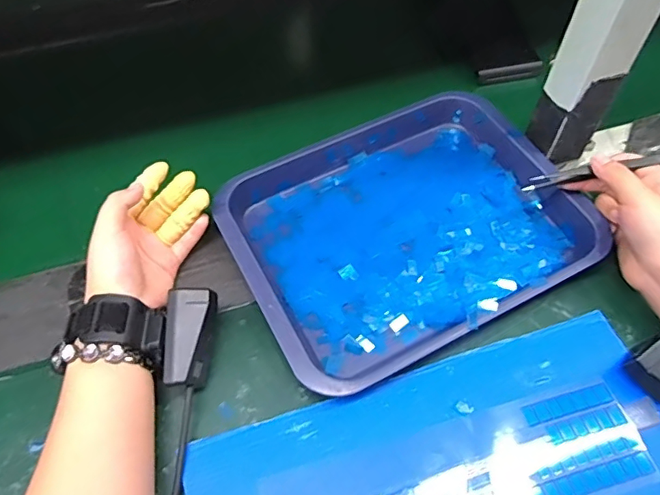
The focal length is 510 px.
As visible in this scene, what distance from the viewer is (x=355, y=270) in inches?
16.75

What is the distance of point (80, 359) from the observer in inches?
13.28

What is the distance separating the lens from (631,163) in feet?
1.417

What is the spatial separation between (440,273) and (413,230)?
0.046 m

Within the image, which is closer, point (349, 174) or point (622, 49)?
point (622, 49)

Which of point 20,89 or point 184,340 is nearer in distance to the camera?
point 184,340

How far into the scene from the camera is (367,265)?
0.429m

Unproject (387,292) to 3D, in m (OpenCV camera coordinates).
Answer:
(0.047, 0.036, 0.416)

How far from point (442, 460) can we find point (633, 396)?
146 mm

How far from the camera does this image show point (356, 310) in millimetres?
407

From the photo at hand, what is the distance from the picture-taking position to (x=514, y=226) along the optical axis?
447mm

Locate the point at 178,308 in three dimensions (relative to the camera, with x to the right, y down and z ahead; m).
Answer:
(-0.108, 0.044, 0.364)

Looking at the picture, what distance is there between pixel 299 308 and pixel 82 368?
160 mm

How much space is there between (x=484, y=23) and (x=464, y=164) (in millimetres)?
232

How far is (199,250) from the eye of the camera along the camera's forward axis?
44.3 cm

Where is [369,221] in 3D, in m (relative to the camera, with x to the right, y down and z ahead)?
(0.035, -0.023, 0.453)

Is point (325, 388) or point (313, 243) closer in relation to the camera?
point (325, 388)

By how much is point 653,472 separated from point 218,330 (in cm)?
32.0

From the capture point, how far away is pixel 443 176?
47.9cm

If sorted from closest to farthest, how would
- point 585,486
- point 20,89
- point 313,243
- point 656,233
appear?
point 585,486, point 656,233, point 313,243, point 20,89

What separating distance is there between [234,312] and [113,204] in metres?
0.124

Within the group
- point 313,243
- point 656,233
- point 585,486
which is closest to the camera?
point 585,486

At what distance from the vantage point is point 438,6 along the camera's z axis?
2.121 feet
